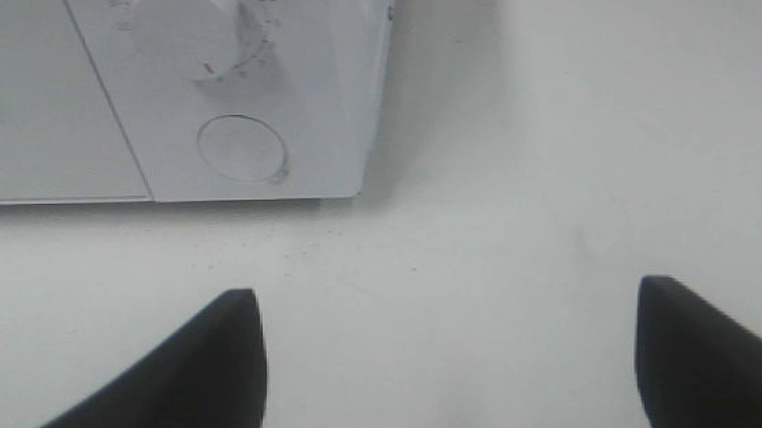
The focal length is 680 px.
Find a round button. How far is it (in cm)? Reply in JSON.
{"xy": [241, 148], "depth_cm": 27.6}
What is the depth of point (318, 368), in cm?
24.8
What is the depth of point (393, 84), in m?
0.390
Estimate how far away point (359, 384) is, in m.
0.243
